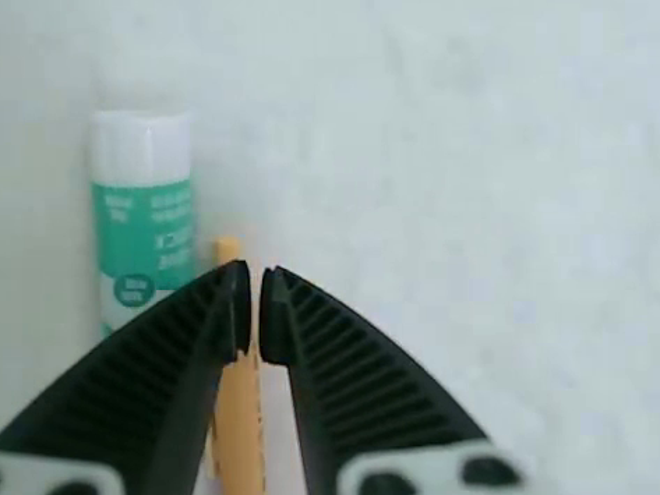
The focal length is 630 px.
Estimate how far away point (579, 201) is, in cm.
14.3
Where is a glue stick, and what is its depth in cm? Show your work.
Position in the image: (143, 197)
Edge pixels: (95, 222), (192, 218)
Apparent span = sqrt((192 - 95)^2 + (222 - 218)^2) = 97 px
Physical span: about 2.3 cm
Depth = focal length * physical span / apparent span = 630 * 2.3 / 97 = 14.9 cm
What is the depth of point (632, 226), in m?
0.14
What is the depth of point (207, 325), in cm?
11.3
